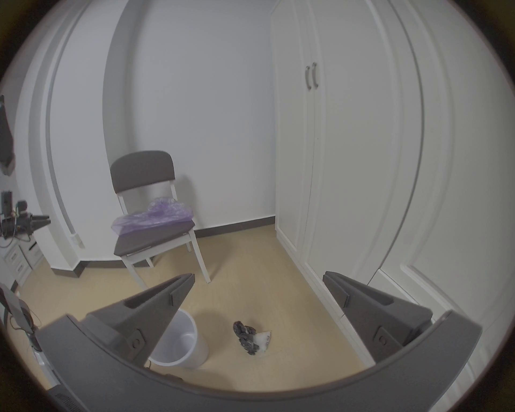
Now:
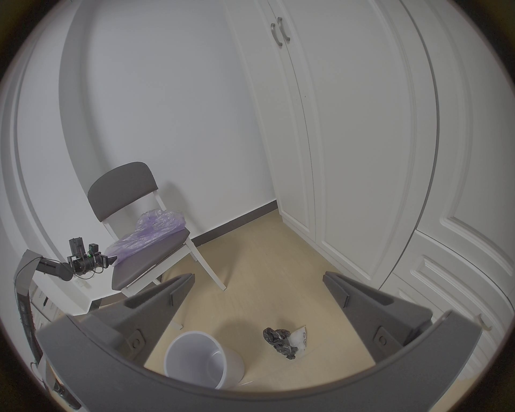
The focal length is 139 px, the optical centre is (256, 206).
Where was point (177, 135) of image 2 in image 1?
[203, 136]
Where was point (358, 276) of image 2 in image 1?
[328, 299]
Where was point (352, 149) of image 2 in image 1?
[343, 191]
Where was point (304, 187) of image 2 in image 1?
[300, 211]
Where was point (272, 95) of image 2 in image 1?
[293, 127]
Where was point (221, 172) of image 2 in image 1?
[232, 179]
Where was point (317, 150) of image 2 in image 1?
[316, 185]
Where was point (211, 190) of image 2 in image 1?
[220, 192]
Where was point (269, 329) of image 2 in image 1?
[239, 322]
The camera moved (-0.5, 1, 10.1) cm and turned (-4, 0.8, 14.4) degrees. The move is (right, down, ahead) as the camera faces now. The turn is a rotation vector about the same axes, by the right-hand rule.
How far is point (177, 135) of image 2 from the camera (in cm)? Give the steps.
Match in image 1: (203, 136)
Lens distortion: too large to triangulate
Depth ≈ 77.1 cm
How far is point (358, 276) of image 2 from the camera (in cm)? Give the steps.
Match in image 1: (328, 299)
Lens distortion: too large to triangulate
Depth ≈ 47.7 cm
